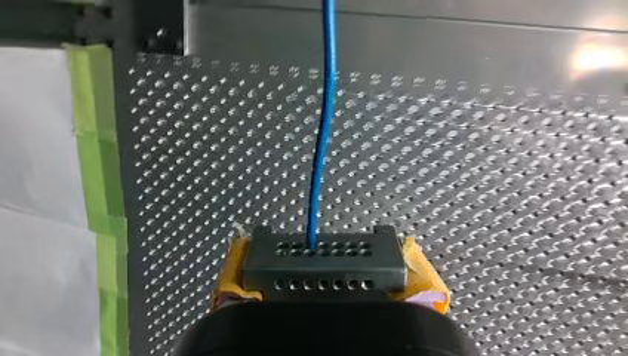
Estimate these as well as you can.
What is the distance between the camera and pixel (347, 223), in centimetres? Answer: 48.1 cm
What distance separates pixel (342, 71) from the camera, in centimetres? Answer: 42.5 cm
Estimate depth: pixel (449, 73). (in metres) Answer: 0.408 m
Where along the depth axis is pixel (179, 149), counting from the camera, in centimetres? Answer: 48.7 cm
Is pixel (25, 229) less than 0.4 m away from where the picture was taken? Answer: no
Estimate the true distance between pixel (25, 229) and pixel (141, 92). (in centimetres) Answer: 26.1 cm
